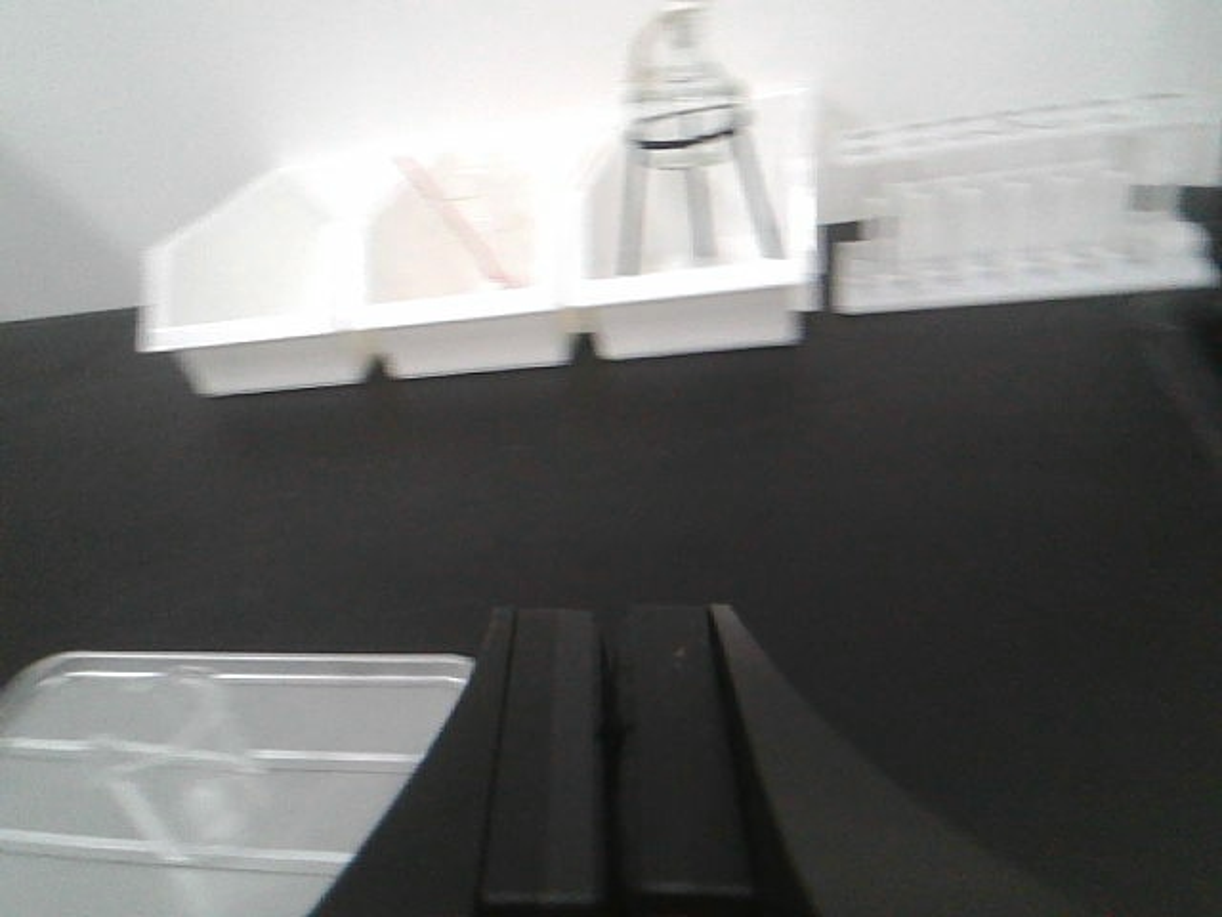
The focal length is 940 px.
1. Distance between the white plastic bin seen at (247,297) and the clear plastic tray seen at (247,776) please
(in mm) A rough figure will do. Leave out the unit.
469
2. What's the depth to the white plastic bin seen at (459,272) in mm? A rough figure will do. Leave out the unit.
740
